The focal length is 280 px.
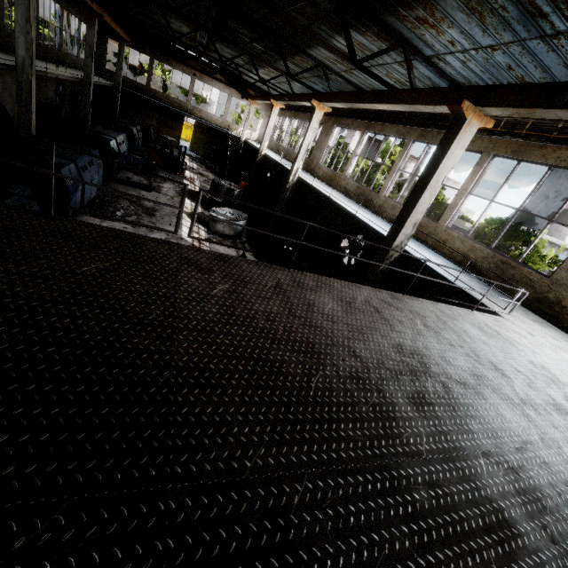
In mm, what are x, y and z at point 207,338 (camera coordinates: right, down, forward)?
(-554, 394, 2051)

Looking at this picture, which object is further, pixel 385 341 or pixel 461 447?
pixel 385 341

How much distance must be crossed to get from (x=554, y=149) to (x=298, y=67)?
15357 millimetres

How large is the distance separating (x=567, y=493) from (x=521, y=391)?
1.35 metres

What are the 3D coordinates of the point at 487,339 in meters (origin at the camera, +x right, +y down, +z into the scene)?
(3.12, 0.85, 4.36)

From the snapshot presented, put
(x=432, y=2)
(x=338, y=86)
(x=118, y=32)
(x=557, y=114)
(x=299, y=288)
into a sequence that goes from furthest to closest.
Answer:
1. (x=118, y=32)
2. (x=338, y=86)
3. (x=432, y=2)
4. (x=557, y=114)
5. (x=299, y=288)

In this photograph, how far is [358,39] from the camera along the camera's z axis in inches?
416

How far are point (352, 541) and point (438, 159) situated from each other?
27.8 feet

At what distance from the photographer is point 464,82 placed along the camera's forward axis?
395 inches

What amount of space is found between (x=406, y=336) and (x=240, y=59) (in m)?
27.8

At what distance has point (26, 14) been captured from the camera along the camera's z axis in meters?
10.6

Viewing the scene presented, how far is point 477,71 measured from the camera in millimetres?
9000

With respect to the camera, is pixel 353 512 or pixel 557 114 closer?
pixel 353 512

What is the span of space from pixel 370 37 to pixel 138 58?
108 ft

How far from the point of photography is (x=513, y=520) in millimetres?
1702

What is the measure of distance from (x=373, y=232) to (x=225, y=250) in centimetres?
700

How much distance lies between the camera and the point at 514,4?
5949 mm

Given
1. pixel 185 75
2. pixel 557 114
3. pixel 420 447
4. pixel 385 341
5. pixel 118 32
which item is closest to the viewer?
pixel 420 447

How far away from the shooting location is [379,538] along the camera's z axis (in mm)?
1335

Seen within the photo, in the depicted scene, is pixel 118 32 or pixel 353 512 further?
pixel 118 32

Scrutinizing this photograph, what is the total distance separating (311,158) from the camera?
70.6 ft

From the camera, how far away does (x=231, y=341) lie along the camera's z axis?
6.97 ft

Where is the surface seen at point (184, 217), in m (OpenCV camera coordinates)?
(-5.43, -3.59, 15.44)
